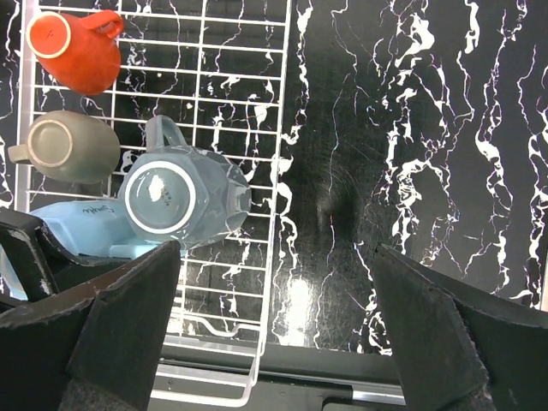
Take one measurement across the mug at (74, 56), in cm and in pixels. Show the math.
Physical span: about 6.3 cm
Edges: (74, 16), (74, 91)
Apparent span = 91 - 16 = 75 px
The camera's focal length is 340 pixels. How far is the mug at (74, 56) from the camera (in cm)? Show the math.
Depth = focal length * physical span / apparent span = 340 * 6.3 / 75 = 28.6 cm
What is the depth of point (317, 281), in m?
0.368
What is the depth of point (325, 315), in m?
0.369
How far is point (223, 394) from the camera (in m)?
0.375
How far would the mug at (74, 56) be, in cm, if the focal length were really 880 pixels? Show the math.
Depth = focal length * physical span / apparent span = 880 * 6.3 / 75 = 73.9 cm
